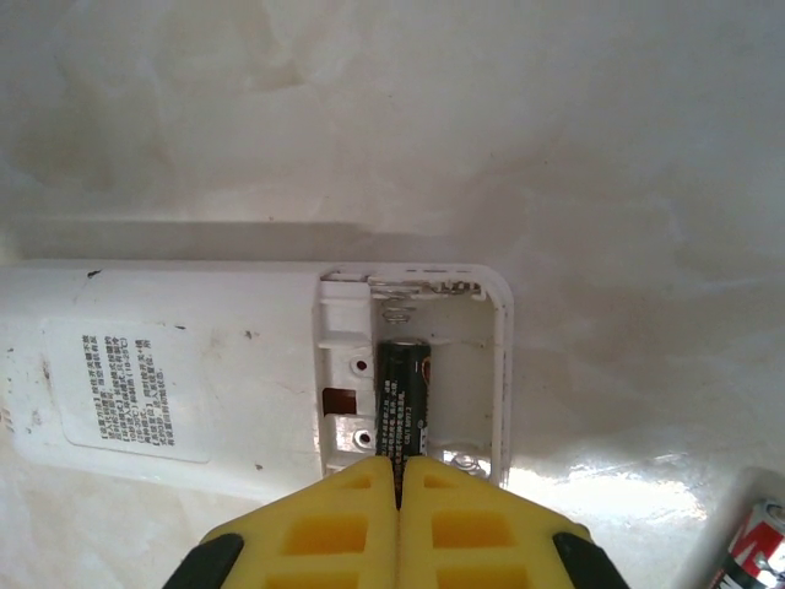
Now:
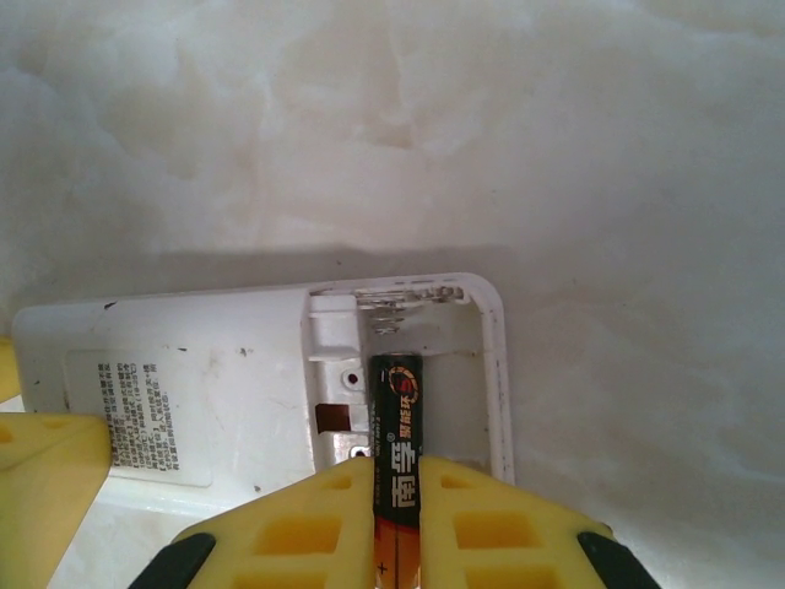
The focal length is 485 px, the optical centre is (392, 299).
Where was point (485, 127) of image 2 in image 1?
[362, 35]
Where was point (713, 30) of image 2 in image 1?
out of view
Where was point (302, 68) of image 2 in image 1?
[177, 41]
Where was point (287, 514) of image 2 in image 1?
on the gripper
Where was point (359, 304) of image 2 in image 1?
moved
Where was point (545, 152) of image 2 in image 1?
[426, 40]
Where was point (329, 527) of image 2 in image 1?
on the gripper
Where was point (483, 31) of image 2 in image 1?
out of view
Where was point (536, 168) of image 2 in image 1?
[423, 58]
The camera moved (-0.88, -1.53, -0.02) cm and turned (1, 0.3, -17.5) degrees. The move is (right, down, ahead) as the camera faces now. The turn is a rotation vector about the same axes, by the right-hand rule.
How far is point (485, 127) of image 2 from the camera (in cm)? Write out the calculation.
In image 1: (362, 35)
Lens distortion: small
Corrected for the turn = (362, 35) rotated by (-1, -0.3, 17.5) degrees = (439, 49)
Parallax in y = 49 - 127 = -78 px
Pixels from centre = 49 - 299 = -250 px
Depth = (focal length * move down - pixels from centre * move ahead) / parallax = (485 * (-1.53) - (-250) * (-0.02)) / (-78) = (-742.05 - 5) / (-78) = -747.05 / (-78) = 9.6 cm
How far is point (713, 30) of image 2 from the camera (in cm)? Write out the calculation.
In image 1: out of view, so can't triangulate
Depth by eye ≈ 8.0 cm
